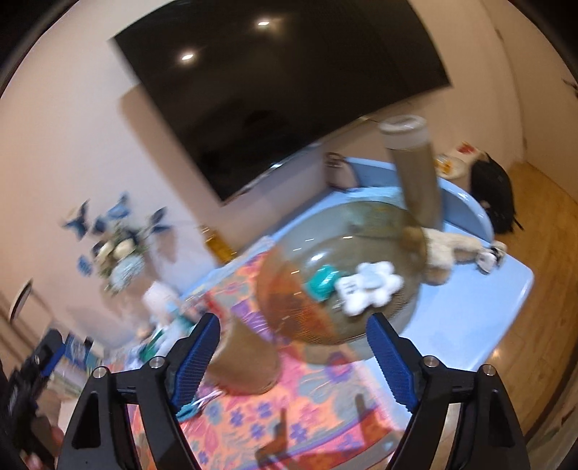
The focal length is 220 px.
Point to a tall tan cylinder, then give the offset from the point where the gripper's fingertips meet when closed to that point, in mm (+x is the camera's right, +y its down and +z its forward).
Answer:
[415, 174], offset (176, -153, 138)

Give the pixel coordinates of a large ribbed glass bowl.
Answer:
(289, 300)

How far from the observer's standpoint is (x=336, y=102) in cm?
44.6

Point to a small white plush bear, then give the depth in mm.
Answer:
[372,286], 298 mm

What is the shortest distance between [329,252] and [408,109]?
672mm

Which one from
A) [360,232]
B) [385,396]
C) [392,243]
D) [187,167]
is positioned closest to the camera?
[385,396]

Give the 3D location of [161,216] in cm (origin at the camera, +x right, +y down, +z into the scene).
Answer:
(-33.8, -10.4, 50.5)

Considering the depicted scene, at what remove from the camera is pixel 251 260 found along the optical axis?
1.782ft

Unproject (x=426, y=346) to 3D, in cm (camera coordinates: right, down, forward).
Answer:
(17.2, 11.5, 23.0)

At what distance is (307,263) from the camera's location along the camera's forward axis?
43.1cm

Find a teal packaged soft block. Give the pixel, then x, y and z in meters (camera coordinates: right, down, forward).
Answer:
(323, 283), at (0.051, 0.044, 0.358)

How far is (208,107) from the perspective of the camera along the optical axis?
368 mm

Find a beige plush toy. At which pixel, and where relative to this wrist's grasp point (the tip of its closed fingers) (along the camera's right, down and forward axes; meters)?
(444,250), offset (0.215, -0.045, 0.132)

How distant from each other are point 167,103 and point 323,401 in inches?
23.32

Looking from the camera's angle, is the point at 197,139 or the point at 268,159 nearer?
the point at 197,139

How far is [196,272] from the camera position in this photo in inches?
24.79

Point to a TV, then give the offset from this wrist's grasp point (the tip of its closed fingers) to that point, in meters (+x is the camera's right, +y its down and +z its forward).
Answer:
[275,80], offset (-0.038, -0.428, 0.252)

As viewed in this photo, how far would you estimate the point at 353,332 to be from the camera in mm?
293

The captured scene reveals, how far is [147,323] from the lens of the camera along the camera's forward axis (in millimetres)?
547

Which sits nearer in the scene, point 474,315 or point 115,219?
point 474,315

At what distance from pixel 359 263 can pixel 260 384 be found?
26.2 centimetres

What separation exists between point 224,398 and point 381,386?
0.25 metres

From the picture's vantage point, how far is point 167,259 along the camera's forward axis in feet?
1.89
